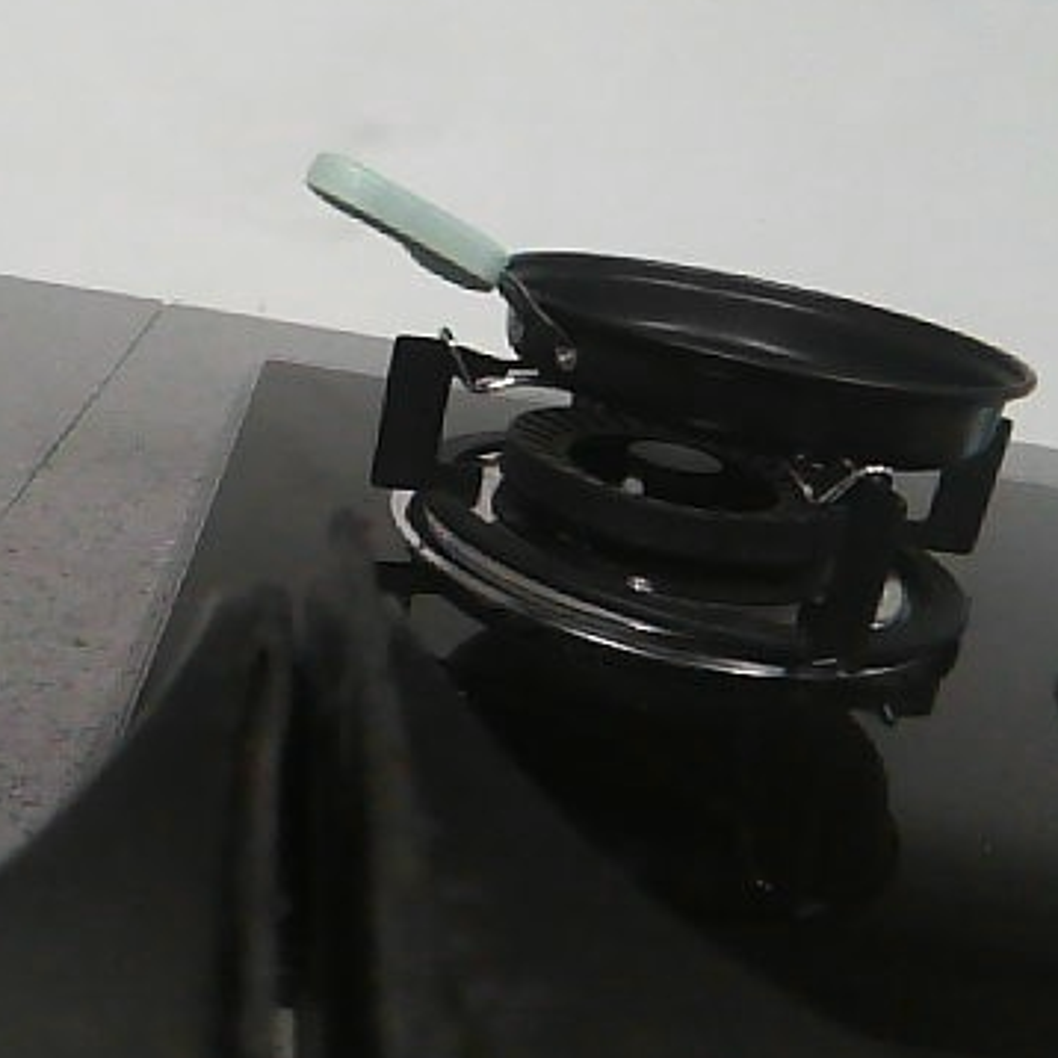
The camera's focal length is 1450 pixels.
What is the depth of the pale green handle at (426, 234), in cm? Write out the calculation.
Physical size ≈ 6.3 cm
Edges: (310, 164), (500, 278)
Size in pixels = √((500 - 310)² + (278 - 164)²) = 222 px
Depth = focal length × physical size / size in pixels = 1450 × 6.3 / 222 = 41.1 cm
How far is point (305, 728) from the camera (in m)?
0.113
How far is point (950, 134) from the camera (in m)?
0.706
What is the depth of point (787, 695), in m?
0.392
